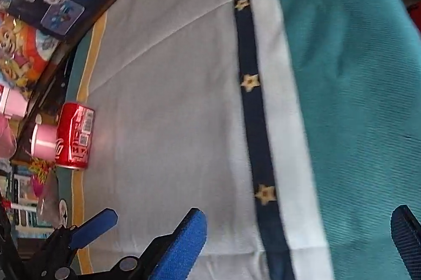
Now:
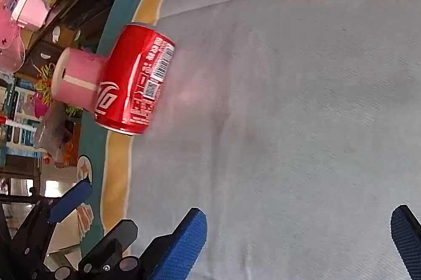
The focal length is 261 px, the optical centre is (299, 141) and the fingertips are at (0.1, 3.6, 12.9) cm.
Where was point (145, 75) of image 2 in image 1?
[78, 131]
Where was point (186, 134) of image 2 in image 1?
[103, 162]
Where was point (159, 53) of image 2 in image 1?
[83, 116]
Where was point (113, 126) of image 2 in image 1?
[65, 165]
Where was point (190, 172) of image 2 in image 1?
[106, 186]
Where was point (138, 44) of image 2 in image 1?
[71, 113]
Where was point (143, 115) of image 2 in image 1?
[81, 155]
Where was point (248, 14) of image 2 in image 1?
[123, 78]
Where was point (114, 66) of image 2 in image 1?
[61, 128]
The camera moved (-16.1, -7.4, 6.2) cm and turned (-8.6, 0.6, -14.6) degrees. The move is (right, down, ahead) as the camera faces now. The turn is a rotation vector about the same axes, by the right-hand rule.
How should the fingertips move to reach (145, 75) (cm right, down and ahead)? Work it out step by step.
In image 1: (78, 131)
Lens distortion: too large to triangulate
Estimated depth ~ 18.9 cm
Right of the camera ~ -13.1 cm
Down from the camera ~ -5.6 cm
From the fingertips = (right, down, depth) - fingertips = (-13.1, -5.6, 18.9) - (0.1, 3.6, 12.9) = (-13.2, -9.2, 6.0) cm
Between the fingers? no
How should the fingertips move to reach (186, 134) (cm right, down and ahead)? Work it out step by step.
In image 1: (103, 162)
Lens distortion: too large to triangulate
Estimated depth ~ 20.4 cm
Right of the camera ~ -9.4 cm
Down from the camera ~ -0.6 cm
From the fingertips = (right, down, depth) - fingertips = (-9.4, -0.6, 20.4) - (0.1, 3.6, 12.9) = (-9.5, -4.2, 7.5) cm
Between the fingers? no
